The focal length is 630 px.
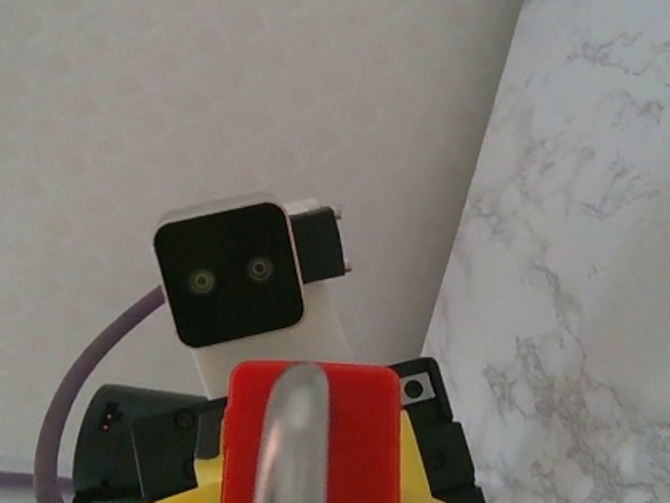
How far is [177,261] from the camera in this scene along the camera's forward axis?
186 millimetres

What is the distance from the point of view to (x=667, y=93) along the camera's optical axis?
382 millimetres

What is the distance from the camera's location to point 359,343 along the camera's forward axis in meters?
0.752

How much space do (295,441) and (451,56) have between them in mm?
716

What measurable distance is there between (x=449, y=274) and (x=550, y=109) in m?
0.201

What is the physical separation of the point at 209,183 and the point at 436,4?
32.2 cm

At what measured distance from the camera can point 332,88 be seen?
71.1 centimetres

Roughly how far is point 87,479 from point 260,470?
0.220 meters

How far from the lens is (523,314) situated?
48.5cm

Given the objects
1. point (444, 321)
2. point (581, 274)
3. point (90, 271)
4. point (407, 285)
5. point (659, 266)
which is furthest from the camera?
point (407, 285)

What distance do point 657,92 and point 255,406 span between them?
1.301 feet

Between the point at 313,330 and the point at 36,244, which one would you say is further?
the point at 36,244

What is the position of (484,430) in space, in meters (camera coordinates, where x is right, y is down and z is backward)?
(0.118, 0.141, -0.498)

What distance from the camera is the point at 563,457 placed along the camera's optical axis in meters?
0.388

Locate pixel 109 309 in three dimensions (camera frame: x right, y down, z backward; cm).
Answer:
(-25.7, 6.7, -70.4)

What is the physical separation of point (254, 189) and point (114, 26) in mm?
227

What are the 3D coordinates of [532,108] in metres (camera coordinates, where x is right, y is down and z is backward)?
(0.172, -0.125, -0.564)

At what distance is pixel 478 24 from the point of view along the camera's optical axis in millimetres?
726

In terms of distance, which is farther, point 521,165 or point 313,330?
point 521,165

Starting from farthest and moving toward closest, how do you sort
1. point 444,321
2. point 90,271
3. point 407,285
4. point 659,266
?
point 407,285
point 90,271
point 444,321
point 659,266

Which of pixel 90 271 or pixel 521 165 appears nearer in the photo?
pixel 521 165

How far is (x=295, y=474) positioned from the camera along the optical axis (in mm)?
63

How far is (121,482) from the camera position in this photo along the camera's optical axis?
0.250 meters
